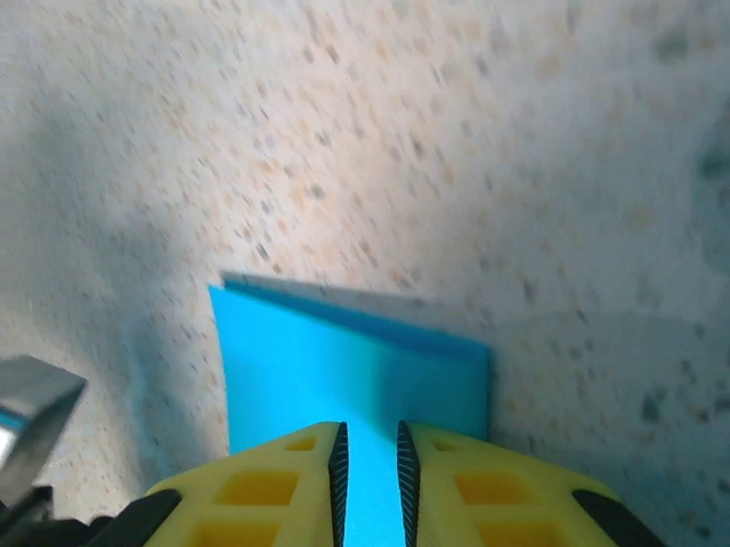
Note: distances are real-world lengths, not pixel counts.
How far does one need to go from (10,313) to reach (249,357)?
336 mm

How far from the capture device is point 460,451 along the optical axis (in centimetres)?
7.5

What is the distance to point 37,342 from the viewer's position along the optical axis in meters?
0.314

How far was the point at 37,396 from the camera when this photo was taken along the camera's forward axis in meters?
0.130

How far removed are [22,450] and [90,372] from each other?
121 millimetres

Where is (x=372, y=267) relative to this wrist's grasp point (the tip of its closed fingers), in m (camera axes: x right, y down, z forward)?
(0.000, -0.037, 0.008)

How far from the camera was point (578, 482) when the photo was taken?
0.064 metres

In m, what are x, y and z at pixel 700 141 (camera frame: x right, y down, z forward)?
(0.046, -0.019, 0.060)

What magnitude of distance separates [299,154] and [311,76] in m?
0.018

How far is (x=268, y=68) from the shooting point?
115mm

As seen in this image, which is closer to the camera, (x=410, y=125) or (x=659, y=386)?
(x=659, y=386)

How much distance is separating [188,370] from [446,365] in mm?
115

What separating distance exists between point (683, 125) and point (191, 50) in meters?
0.134

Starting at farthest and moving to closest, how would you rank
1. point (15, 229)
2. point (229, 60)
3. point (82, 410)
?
1. point (15, 229)
2. point (82, 410)
3. point (229, 60)

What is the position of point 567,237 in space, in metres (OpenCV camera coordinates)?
(0.033, -0.007, 0.073)

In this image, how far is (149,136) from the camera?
162 millimetres

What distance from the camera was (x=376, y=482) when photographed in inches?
4.33

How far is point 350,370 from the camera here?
0.359ft

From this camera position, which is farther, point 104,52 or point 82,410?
point 82,410

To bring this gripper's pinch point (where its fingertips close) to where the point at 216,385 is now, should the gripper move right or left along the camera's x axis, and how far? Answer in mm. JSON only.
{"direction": "left", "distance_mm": 54}

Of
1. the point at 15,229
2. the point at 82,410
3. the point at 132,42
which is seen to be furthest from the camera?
the point at 15,229

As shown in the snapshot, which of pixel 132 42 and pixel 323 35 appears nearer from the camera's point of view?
pixel 323 35

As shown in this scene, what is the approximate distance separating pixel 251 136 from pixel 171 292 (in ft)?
0.246

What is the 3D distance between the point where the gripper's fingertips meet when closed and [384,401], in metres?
0.012

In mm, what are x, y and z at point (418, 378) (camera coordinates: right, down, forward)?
(11, 21, 95)

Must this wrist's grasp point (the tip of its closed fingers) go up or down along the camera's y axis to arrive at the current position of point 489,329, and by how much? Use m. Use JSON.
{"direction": "up", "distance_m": 0.025}

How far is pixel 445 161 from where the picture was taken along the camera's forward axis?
0.086 metres
